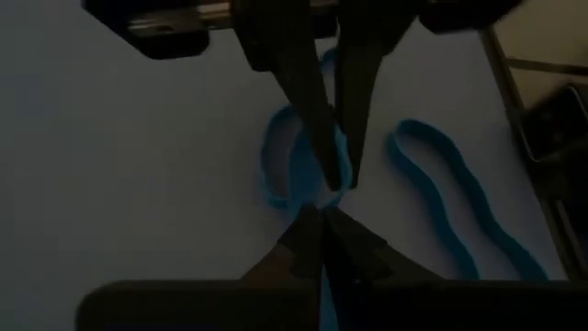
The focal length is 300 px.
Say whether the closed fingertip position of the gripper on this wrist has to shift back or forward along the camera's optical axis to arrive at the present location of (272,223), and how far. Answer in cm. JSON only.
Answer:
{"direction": "forward", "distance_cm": 7.9}

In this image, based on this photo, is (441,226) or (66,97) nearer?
(441,226)

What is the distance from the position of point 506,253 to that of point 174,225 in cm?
21.2

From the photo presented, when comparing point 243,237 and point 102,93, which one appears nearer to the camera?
point 243,237

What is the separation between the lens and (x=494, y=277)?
0.608ft

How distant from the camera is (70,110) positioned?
212 mm

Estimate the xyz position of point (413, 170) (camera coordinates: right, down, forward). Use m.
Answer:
(0.082, 0.002, 0.206)

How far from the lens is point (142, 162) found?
20.0 centimetres

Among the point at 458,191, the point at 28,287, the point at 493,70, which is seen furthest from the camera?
the point at 493,70

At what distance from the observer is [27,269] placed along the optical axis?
16.3 cm

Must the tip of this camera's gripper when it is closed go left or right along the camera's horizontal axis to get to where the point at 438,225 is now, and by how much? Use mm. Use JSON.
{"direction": "right", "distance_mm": 83}

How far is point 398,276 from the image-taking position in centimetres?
5.9

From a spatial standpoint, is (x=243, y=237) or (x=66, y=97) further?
(x=66, y=97)

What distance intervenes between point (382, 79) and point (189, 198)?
0.605 ft

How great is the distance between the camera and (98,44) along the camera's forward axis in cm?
24.3

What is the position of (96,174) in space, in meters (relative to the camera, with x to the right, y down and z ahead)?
(-0.130, 0.004, 0.193)

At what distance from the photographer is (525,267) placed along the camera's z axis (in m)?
0.184

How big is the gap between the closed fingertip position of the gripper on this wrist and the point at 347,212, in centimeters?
9.2

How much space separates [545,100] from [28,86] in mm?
381

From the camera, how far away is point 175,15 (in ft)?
0.389

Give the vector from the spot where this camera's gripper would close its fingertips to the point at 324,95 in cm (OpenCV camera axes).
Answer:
(0.1, -4.7, 0.6)

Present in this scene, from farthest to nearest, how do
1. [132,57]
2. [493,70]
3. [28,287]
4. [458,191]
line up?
[493,70] → [132,57] → [458,191] → [28,287]

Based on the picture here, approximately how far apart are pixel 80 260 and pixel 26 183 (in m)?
0.066

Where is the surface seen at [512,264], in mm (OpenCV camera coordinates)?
(139, 62, 189)

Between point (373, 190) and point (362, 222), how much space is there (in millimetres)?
25

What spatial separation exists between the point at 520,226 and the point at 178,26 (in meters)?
0.242

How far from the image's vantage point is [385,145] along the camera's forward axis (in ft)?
0.736
